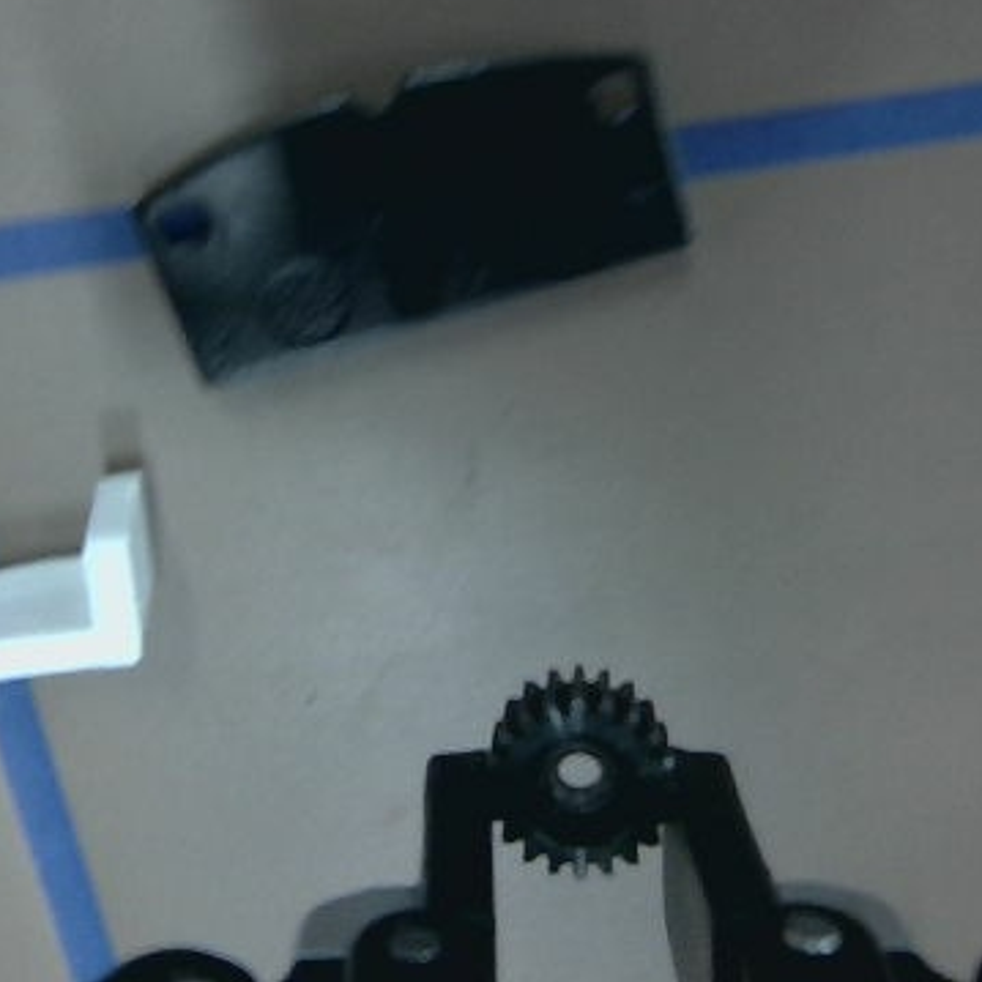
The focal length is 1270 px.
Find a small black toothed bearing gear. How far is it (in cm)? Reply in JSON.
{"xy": [584, 761], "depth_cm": 14.9}
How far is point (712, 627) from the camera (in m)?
0.260
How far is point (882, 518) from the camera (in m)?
0.256
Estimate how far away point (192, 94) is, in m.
0.216
